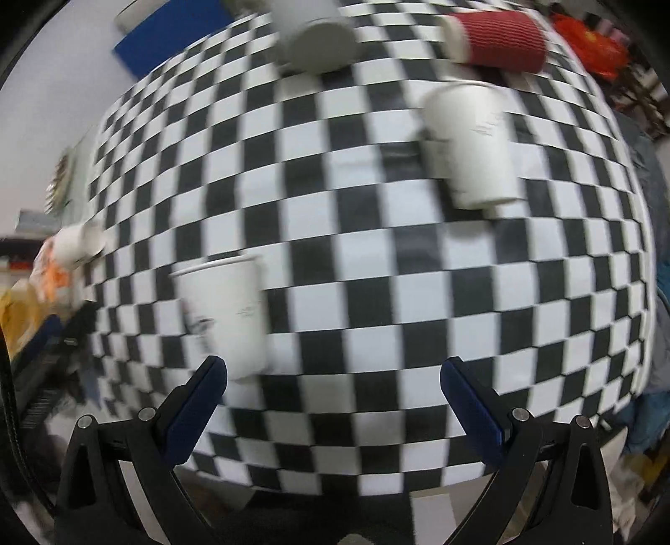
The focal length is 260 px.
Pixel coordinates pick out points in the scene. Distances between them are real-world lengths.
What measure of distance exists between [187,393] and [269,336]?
0.096 meters

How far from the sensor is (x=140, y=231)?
199mm

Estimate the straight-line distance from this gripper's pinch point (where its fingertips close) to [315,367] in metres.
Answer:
0.044

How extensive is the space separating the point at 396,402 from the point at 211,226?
0.187 m

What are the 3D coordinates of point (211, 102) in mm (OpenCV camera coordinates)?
(-117, -174, 183)

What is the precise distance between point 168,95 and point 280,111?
0.179 metres

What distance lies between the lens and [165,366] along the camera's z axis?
0.639ft

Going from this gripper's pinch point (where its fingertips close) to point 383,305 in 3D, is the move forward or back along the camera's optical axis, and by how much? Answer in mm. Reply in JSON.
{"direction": "forward", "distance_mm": 29}

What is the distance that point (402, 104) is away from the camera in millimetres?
152

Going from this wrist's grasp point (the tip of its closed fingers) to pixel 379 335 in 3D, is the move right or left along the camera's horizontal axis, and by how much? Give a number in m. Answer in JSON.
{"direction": "right", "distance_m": 0.028}

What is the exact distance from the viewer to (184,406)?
0.072 meters

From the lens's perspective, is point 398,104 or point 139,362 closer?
point 398,104

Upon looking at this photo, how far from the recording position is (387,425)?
0.159 meters

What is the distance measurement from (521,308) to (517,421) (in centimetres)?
10.6

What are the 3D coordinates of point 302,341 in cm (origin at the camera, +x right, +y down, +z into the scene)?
(-2.0, 3.9, 16.8)

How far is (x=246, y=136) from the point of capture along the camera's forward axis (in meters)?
0.174

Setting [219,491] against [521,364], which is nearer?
[521,364]

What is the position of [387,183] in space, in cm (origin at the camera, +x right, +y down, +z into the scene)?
(3.5, -6.4, 15.5)

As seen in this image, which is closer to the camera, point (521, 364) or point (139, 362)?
point (521, 364)

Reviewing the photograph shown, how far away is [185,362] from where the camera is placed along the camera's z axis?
18.9 centimetres

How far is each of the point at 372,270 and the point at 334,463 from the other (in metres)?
0.150

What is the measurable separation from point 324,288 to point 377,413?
0.094 meters

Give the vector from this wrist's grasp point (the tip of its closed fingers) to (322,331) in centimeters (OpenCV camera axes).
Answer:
(-0.8, -0.5, 3.6)

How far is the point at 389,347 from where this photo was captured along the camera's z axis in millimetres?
158

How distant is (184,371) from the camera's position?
19.0 cm
